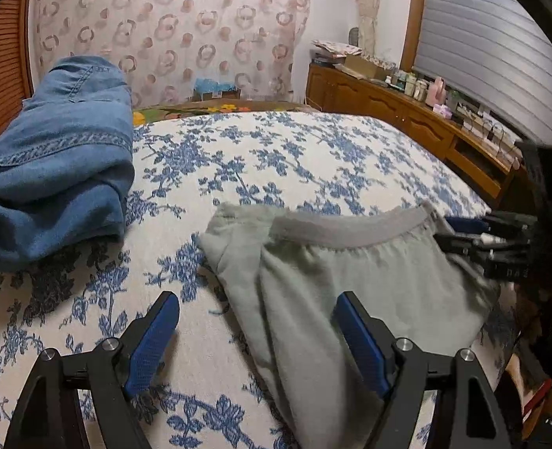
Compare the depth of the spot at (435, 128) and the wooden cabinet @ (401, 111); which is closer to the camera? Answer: The spot at (435, 128).
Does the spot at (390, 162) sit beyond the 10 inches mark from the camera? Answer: yes
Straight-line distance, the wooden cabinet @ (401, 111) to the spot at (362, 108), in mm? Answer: Around 358 millimeters.
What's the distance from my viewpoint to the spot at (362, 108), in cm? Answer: Approximately 158.8 centimeters.
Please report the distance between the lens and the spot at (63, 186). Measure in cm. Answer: 10.2 centimeters.
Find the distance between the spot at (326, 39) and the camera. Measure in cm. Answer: The spot at (326, 39) sits about 179.1 centimeters away.
